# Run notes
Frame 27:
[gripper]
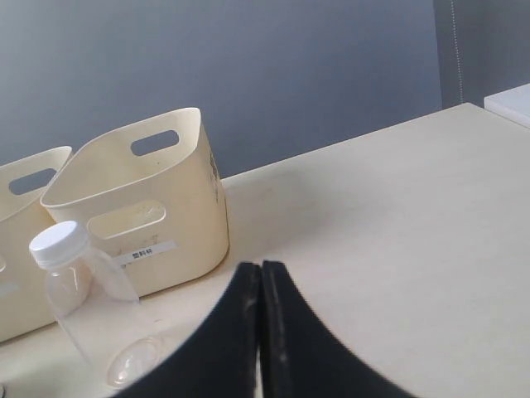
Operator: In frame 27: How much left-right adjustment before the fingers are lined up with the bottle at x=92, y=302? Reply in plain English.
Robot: I'd say 0.134 meters left.
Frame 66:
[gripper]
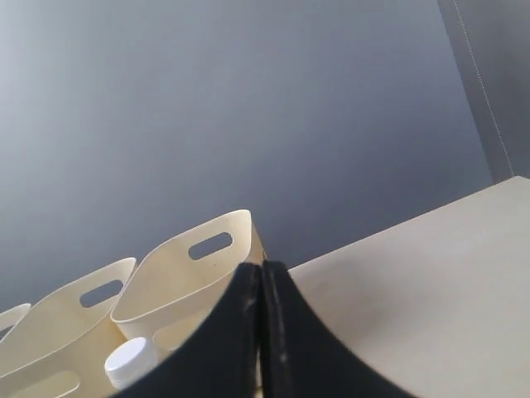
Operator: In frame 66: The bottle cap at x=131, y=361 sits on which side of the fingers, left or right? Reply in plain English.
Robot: Left, as far as I can tell.
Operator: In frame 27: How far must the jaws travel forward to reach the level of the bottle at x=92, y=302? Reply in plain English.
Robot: Approximately 0.175 meters.
